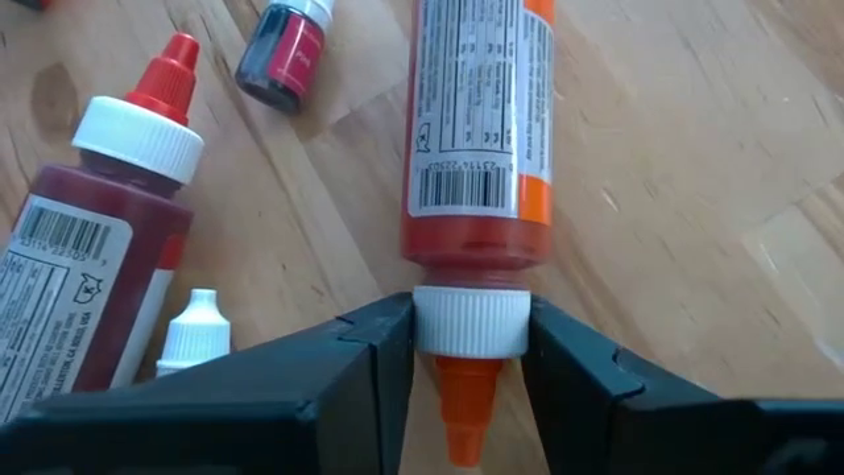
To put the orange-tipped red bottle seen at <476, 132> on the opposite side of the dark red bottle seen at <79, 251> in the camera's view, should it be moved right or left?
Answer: left
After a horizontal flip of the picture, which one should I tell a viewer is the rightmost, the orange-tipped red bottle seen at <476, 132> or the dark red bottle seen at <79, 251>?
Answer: the dark red bottle
